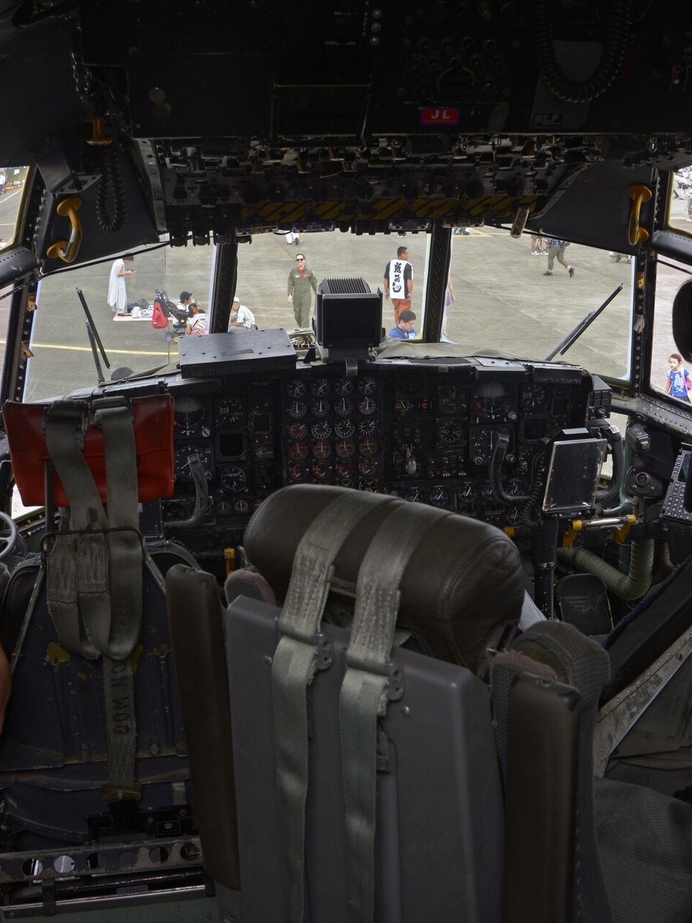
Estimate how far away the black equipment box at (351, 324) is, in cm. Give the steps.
Endpoints: (347, 278), (347, 359)
Real size ≈ 33.9 cm
Apparent size = 359 - 278 = 81 px
Focal length ≈ 980 px
Distance = focal length × real size / apparent size = 980 × 33.9 / 81 = 410.1 cm
